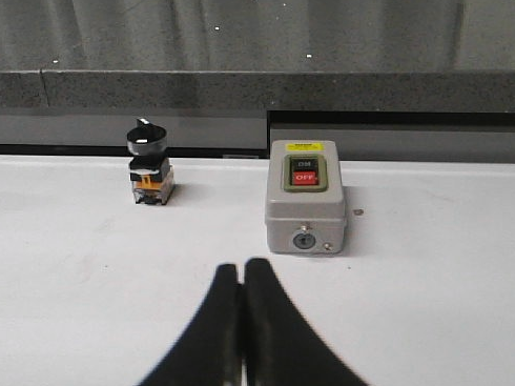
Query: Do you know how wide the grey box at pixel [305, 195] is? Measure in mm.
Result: 57 mm.
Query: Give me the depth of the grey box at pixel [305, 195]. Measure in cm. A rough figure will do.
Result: 38 cm.
